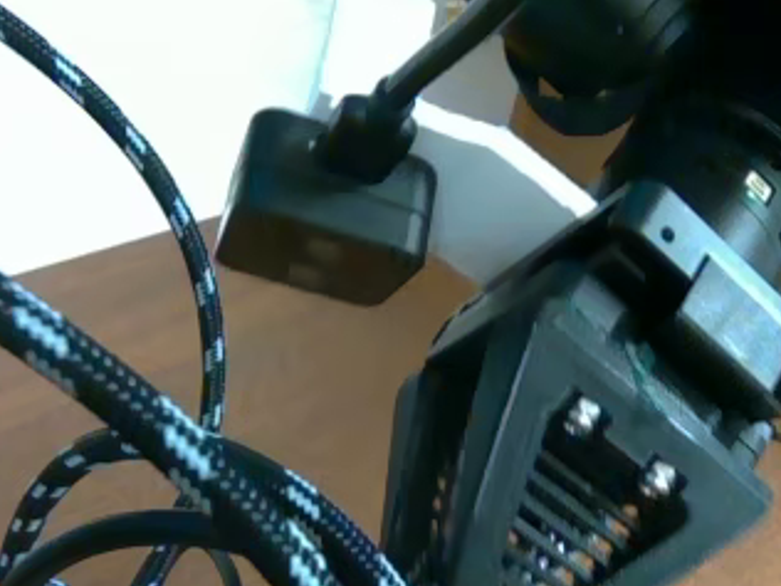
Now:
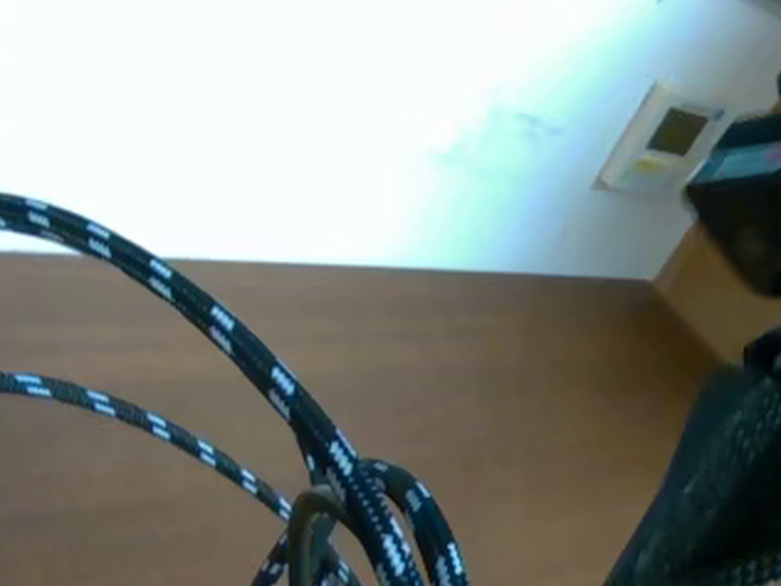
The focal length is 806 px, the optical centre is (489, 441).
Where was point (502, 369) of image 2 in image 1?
hidden
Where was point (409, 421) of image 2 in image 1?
[299, 373]
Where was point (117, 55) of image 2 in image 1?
out of view
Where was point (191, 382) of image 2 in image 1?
[47, 417]
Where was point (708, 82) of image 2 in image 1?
out of view
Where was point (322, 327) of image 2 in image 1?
[171, 306]
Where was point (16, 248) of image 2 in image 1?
out of view
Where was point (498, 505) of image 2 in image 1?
hidden
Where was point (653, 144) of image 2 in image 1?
out of view
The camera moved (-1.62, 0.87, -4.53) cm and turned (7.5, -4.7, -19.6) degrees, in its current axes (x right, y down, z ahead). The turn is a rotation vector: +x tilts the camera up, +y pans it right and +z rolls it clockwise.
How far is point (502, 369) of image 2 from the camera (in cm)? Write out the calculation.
In image 1: hidden, so can't triangulate
Depth by eye: about 81.9 cm
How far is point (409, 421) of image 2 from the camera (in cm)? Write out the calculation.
In image 1: (299, 373)
Lens distortion: small
With the camera's turn undone = (299, 373) rotated by (-7.5, 4.7, 19.6) degrees = (383, 430)
Parallax in x = 383 - 409 = -26 px
Pixels from centre = 383 - 489 = -106 px
Depth = (focal length * move right - pixels from centre * move ahead) / parallax = (806 * (-1.62) - (-106) * (-4.53)) / (-26) = (-1305.72 - 480.18) / (-26) = -1785.9 / (-26) = 68.7 cm
